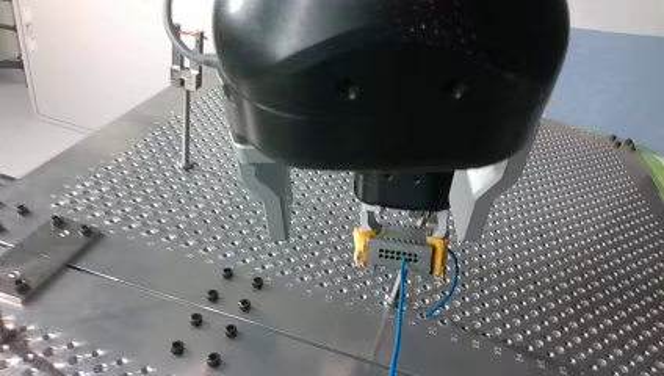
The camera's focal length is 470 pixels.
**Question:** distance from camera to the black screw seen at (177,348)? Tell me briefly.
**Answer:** I'd estimate 36.7 centimeters.

